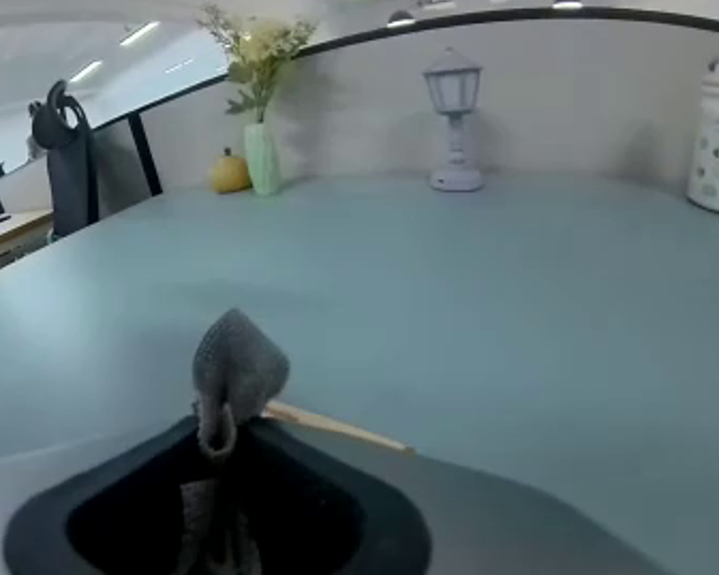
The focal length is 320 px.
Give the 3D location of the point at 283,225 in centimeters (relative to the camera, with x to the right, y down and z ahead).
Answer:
(-9.2, -7.8, 39.7)

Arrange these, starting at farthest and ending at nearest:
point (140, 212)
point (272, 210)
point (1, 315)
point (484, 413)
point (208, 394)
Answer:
1. point (140, 212)
2. point (272, 210)
3. point (1, 315)
4. point (484, 413)
5. point (208, 394)

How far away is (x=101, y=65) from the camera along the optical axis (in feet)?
10.72

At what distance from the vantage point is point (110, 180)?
794 mm

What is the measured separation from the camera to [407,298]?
9.70 inches

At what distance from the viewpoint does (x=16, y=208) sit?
110.0 cm

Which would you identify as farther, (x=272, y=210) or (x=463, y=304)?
(x=272, y=210)

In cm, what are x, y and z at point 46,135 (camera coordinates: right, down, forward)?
(-88.8, -45.5, 58.2)

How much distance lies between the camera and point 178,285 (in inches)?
10.81

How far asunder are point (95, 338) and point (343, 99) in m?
0.55

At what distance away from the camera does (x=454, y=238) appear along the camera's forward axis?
0.33 meters

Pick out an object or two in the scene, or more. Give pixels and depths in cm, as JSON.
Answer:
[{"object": "grey cloth", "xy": [238, 360], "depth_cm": 9.9}]

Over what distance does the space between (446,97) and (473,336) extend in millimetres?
336

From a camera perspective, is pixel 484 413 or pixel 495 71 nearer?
pixel 484 413

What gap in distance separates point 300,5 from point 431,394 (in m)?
5.84

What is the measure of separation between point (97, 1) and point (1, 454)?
3293mm

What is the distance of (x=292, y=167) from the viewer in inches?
25.08

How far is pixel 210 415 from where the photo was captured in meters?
0.09
